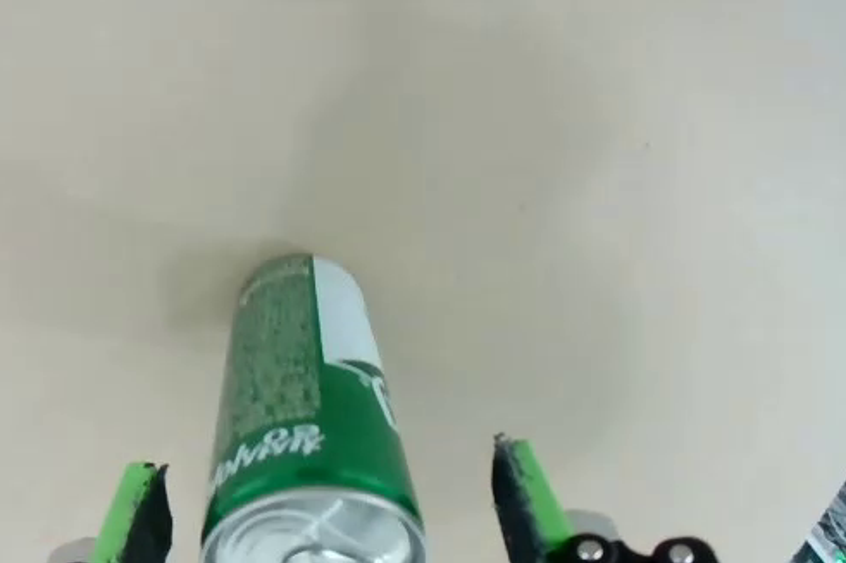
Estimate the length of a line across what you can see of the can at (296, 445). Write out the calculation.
True span: about 4.3 cm
Edge pixels: (214, 445), (402, 445)
Apparent span = 402 - 214 = 188 px
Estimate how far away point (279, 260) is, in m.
0.239
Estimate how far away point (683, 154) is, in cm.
23.7
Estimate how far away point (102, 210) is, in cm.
22.6
